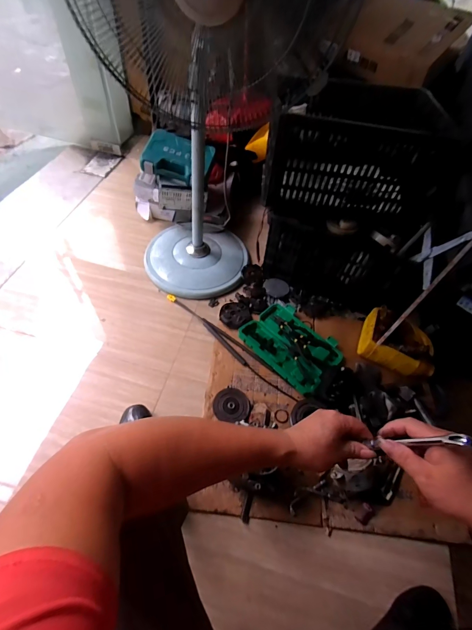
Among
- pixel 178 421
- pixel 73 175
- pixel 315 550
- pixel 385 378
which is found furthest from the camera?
pixel 73 175

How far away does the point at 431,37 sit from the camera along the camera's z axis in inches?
50.61

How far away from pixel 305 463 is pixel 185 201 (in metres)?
1.065

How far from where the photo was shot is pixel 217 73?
1.386 m

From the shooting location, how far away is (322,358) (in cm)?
102.7

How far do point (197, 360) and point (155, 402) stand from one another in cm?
18.0

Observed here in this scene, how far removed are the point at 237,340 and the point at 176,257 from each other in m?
0.429

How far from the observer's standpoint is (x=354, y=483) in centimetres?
75.2

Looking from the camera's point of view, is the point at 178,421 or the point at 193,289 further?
the point at 193,289

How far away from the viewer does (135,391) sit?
0.933 m

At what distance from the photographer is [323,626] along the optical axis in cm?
67.2

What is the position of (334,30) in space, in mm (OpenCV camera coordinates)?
(480, -1385, 1538)

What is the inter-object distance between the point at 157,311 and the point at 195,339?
179 millimetres

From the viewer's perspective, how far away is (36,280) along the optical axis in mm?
1195

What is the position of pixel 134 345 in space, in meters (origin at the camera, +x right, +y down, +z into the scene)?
(-0.332, 0.099, 1.031)

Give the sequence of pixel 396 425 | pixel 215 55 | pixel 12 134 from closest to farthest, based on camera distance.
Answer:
pixel 396 425, pixel 215 55, pixel 12 134

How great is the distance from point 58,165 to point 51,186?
171mm

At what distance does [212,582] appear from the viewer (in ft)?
2.308

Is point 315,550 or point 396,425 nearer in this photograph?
point 396,425

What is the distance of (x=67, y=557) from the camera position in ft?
0.663

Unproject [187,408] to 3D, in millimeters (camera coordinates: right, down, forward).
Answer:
(-141, 271, 911)

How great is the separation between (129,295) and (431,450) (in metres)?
1.019

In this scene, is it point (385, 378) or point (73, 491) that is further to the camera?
point (385, 378)
